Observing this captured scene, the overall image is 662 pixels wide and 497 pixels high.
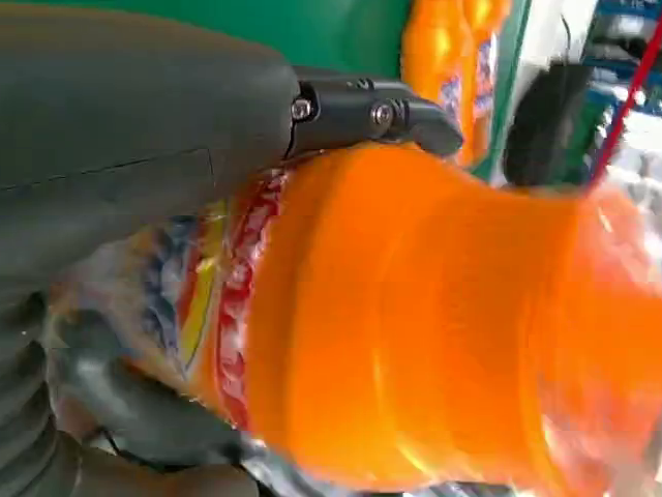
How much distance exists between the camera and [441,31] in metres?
0.462

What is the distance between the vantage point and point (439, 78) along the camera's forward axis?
483 millimetres

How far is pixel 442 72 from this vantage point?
48.5 cm

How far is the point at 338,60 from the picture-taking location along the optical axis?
421 millimetres

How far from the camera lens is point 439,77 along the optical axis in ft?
1.585

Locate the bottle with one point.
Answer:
[439, 322]
